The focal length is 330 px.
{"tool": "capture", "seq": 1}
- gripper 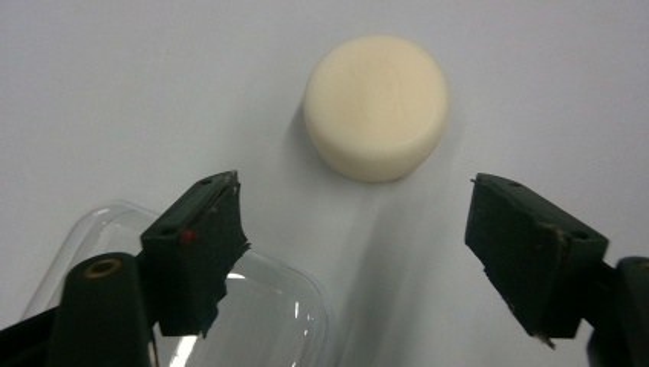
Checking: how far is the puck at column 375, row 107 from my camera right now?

5.6 inches.

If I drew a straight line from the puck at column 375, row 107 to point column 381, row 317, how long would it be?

3.7 inches.

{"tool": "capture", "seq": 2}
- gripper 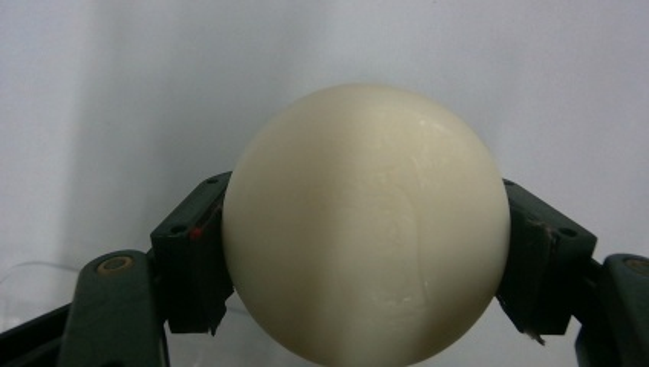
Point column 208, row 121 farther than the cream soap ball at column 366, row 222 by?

1.8 inches.

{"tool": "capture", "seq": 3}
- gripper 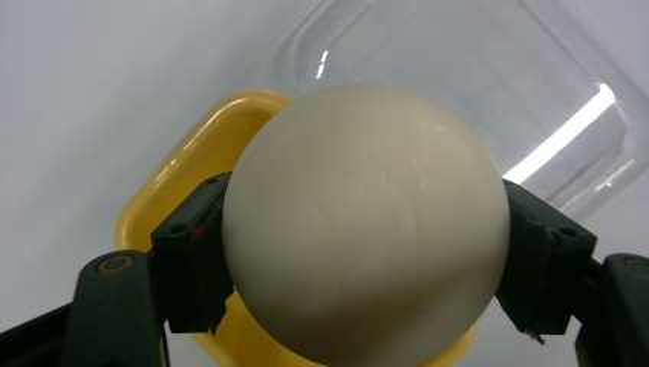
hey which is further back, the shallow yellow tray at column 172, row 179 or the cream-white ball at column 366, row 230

The shallow yellow tray.

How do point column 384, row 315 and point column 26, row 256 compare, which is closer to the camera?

Point column 384, row 315.

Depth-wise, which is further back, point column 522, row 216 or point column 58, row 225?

Point column 58, row 225.

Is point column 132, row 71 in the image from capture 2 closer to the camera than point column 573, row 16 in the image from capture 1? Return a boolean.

True

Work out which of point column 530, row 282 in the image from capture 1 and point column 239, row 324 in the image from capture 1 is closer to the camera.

Point column 530, row 282 in the image from capture 1.

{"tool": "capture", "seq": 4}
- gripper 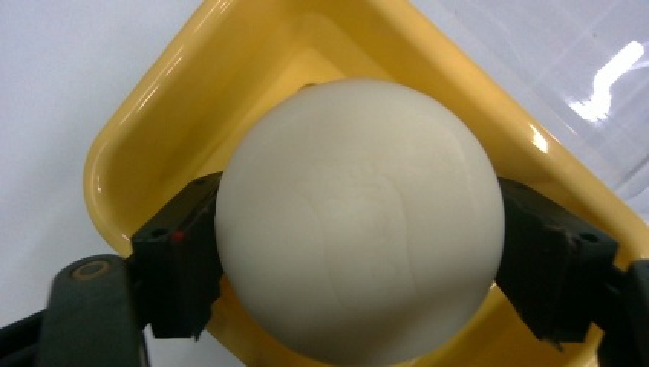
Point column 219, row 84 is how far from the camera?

3.7 inches.

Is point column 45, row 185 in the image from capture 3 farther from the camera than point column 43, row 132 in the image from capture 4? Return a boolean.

True

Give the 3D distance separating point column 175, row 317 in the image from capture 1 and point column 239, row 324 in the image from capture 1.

3.8 inches.

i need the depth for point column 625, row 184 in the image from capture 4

4.3 inches.

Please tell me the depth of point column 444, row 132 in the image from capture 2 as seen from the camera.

2.7 inches.

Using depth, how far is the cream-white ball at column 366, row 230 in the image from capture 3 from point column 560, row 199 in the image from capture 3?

4.9 inches.

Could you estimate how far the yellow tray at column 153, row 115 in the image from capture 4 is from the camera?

3.4 inches.

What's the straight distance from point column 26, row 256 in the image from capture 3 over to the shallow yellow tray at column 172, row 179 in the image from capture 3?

4.8 inches.

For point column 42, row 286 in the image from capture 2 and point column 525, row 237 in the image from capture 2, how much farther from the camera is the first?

2.1 inches.

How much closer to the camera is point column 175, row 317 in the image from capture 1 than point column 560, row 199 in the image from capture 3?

3.1 inches.

